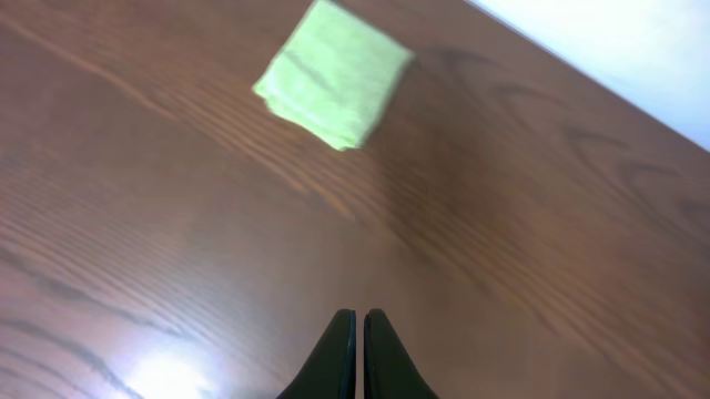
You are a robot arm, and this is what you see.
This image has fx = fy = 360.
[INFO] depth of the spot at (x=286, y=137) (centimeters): 41
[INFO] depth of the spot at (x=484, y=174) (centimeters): 45
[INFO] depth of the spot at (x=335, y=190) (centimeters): 41
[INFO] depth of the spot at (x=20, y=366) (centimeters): 32
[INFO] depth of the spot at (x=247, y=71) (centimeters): 42
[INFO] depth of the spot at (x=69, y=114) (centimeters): 37
